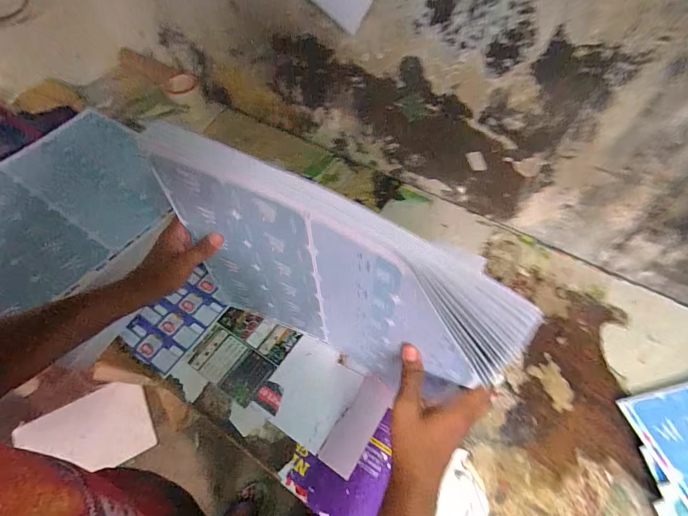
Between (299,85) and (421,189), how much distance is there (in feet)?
1.19

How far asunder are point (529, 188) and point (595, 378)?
335 mm

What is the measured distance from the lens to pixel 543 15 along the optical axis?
492mm

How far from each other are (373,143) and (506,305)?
637 millimetres

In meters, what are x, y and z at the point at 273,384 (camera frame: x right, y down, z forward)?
(-0.114, 0.204, 0.579)

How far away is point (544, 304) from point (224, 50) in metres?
0.92

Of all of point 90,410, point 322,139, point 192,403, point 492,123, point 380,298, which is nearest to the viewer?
point 380,298

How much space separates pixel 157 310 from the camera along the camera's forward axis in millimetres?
655

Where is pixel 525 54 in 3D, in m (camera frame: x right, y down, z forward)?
(0.259, -0.292, 0.537)

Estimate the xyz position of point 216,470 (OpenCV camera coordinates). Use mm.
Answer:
(-445, 742, 1247)

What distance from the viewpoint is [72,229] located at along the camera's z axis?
0.59m

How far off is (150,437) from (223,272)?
1108 mm

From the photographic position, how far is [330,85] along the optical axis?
77.8cm

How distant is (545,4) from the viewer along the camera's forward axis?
48.2cm

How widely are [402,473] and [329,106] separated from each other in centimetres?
73.1

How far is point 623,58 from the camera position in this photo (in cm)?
47.9

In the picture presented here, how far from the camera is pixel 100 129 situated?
70.8cm

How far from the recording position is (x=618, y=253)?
2.230ft

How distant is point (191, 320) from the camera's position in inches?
25.35

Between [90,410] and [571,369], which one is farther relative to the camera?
[90,410]

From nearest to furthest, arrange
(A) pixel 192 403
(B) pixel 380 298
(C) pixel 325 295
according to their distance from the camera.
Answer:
(B) pixel 380 298 → (C) pixel 325 295 → (A) pixel 192 403

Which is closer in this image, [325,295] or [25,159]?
[325,295]

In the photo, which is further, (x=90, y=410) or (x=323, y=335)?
(x=90, y=410)
